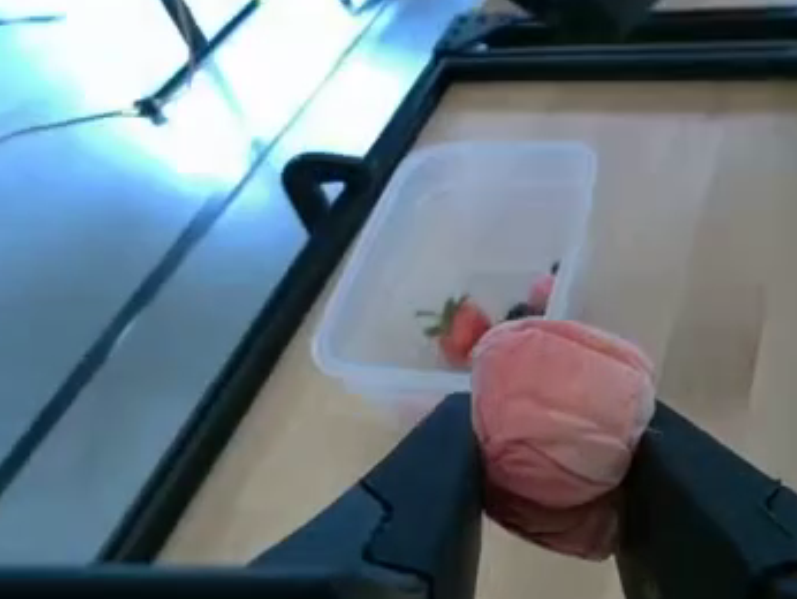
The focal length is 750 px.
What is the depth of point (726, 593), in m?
0.064
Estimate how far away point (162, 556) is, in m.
0.399
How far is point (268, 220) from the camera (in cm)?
199.0
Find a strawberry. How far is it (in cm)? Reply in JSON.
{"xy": [454, 323], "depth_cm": 43.4}
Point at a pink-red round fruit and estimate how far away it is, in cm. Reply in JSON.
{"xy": [558, 406], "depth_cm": 9.2}
